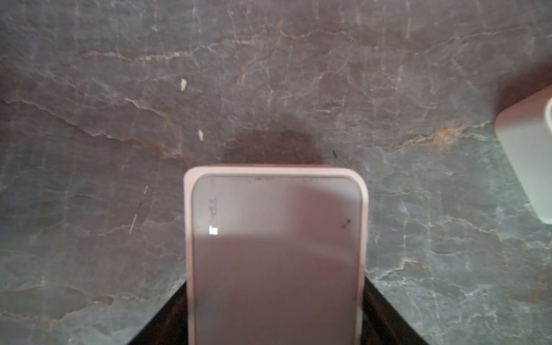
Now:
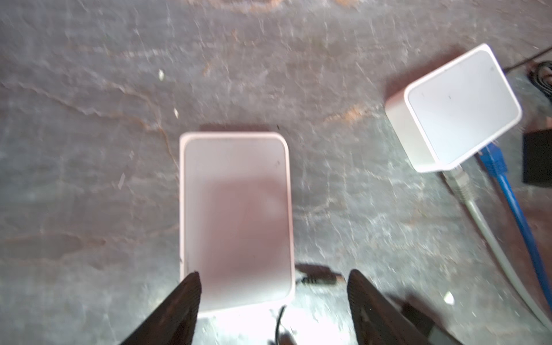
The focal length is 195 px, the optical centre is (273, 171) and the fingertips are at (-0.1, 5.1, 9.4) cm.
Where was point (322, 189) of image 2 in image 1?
[395, 244]
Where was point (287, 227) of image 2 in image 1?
[353, 315]
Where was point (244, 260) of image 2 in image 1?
out of view
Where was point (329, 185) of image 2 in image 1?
[406, 239]
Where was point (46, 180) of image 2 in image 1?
[48, 220]
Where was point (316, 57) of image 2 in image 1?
[393, 52]
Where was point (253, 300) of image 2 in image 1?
out of view
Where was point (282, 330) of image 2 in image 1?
out of view
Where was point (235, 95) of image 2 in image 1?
[277, 110]
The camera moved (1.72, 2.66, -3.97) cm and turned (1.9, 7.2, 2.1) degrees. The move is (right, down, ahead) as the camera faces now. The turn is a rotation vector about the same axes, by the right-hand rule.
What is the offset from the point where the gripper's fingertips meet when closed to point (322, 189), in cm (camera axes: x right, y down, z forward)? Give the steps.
Same point in image 1: (395, 244)
Lens distortion: small
Corrected for the turn = (395, 244) rotated by (-1.9, -7.2, -2.1) degrees = (367, 242)
Disparity in y = 242 - 189 = 53 px
Pixels from centre = 242 - 171 = 71 px
Depth = (focal length · move down - pixels from centre · move ahead) / disparity = (195 · 2.66 - 71 · (-3.97)) / 53 = (518.7 - (-281.87)) / 53 = 800.57 / 53 = 15.1 cm
Right of the camera = (x - centre x) · depth / focal length = (322 - 273) · 15.1 / 195 = 3.8 cm
Down from the camera = (y - centre y) · depth / focal length = (189 - 171) · 15.1 / 195 = 1.4 cm
Offset = (right, down, depth) - fingertips = (3.8, 1.4, 15.1) - (-0.1, 5.1, 9.4) = (3.9, -3.7, 5.7) cm
If I closed now, would that point be between the fingertips? no
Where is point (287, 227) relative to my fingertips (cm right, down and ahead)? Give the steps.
Same point in image 1: (353, 315)
Lens distortion: small
Corrected for the turn = (353, 315) rotated by (-1.9, -7.2, -2.1) degrees = (332, 316)
Disparity in y = 316 - 227 = 89 px
Pixels from centre = 316 - 171 = 145 px
Depth = (focal length · move down - pixels from centre · move ahead) / disparity = (195 · 2.66 - 145 · (-3.97)) / 89 = (518.7 - (-575.65)) / 89 = 1094.35 / 89 = 12.3 cm
Right of the camera ≈ 0.8 cm
Down from the camera ≈ 3.4 cm
Offset = (right, down, depth) - fingertips = (0.8, 3.4, 12.3) - (-0.1, 5.1, 9.4) = (0.9, -1.7, 2.9) cm
If I closed now, would that point be between the fingertips? no
